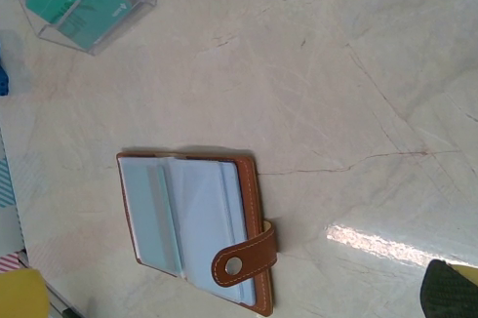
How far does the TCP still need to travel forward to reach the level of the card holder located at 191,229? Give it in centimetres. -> 14.7
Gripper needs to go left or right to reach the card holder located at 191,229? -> left
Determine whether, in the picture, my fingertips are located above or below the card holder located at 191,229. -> below
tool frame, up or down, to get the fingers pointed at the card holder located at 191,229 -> down
